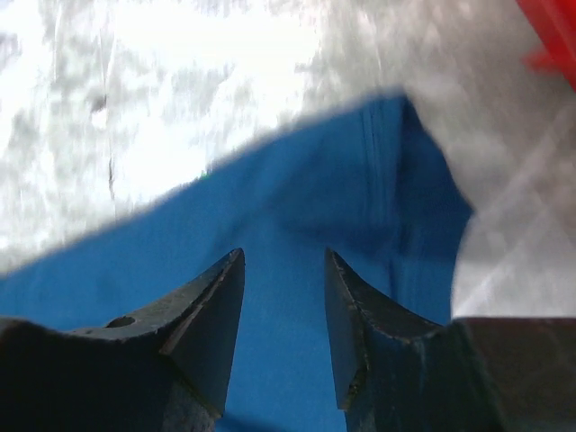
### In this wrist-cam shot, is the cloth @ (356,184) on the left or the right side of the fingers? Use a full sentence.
Horizontally, the cloth @ (356,184) is offset from the gripper to the right.

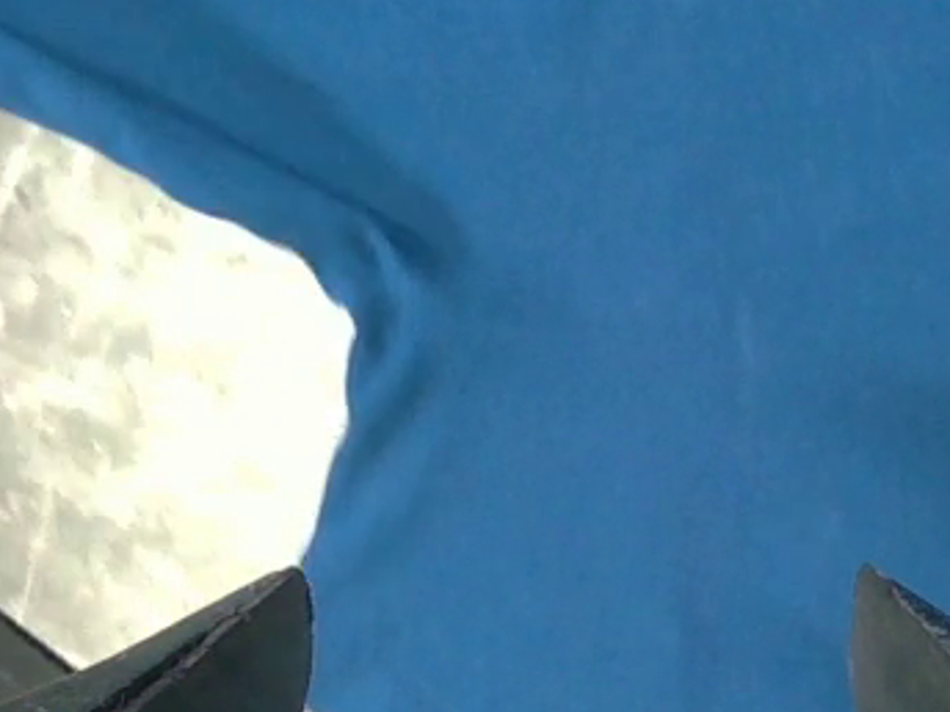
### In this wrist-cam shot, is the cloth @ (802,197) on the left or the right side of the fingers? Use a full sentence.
Horizontally, the cloth @ (802,197) is offset from the gripper to the right.

